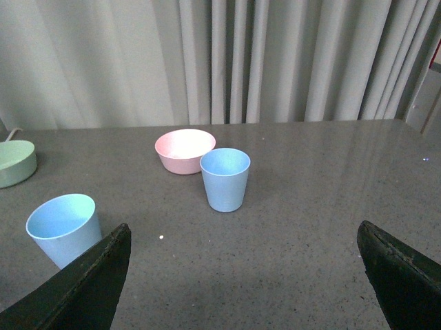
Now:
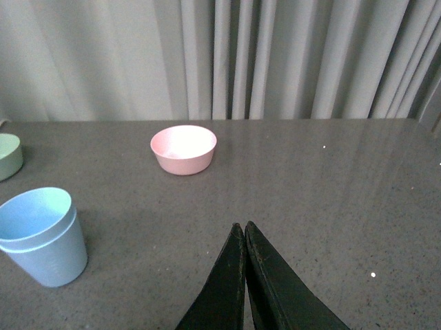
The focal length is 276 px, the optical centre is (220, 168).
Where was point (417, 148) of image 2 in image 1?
[403, 145]
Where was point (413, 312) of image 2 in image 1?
hidden
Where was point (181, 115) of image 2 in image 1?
[182, 121]
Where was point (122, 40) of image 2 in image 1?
[127, 52]
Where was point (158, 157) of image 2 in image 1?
[162, 158]
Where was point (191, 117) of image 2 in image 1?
[191, 122]
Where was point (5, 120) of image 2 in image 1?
[16, 129]
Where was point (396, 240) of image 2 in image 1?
[381, 226]
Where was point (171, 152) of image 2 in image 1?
[174, 153]
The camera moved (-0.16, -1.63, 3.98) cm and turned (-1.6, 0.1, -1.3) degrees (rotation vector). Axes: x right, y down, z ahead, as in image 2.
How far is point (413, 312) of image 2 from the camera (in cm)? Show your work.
Match in image 1: hidden, so can't triangulate
Depth by eye ≈ 28.8 cm
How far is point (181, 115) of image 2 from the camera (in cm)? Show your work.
Match in image 1: (182, 121)
Lens distortion: small
With the camera's turn undone = (182, 121) rotated by (1.6, -0.1, 1.3) degrees = (182, 112)
Disparity in y = 112 - 115 = -3 px, too small to triangulate
Depth by eye ≈ 67.6 cm
